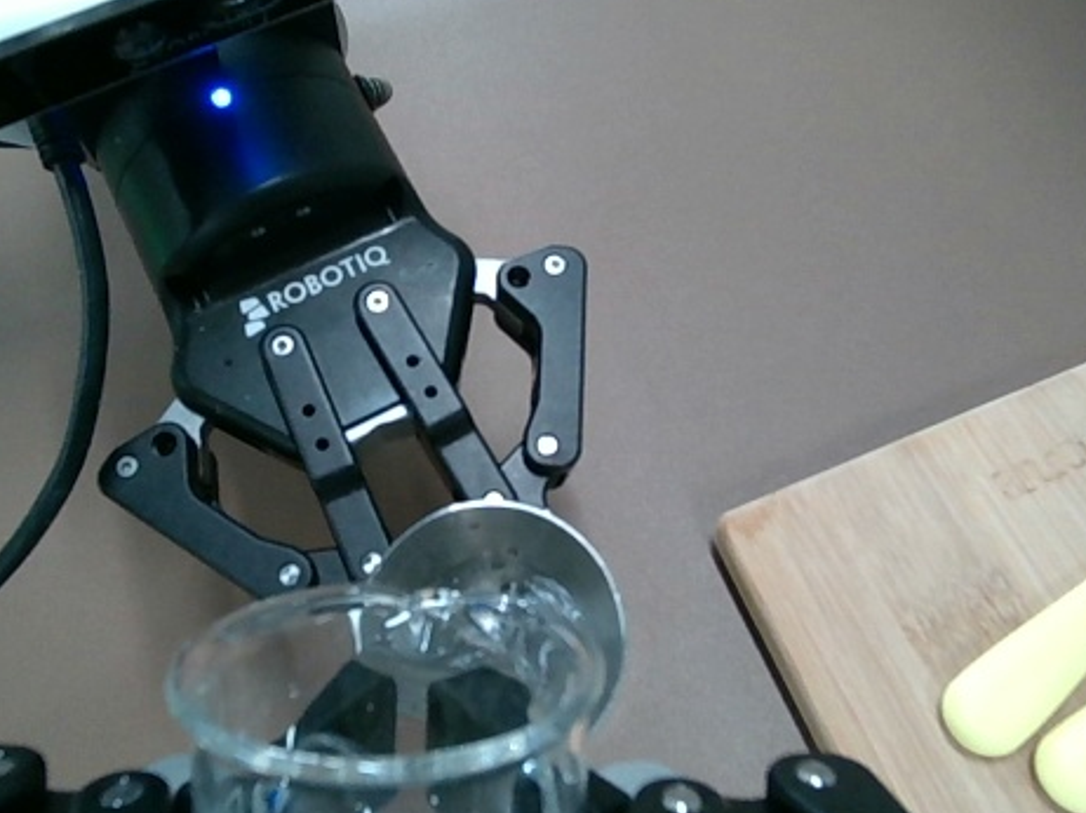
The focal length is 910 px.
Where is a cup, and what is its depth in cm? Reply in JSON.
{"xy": [391, 776], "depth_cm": 10.4}
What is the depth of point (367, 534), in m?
0.209
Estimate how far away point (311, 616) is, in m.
0.149
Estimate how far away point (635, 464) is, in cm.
31.6
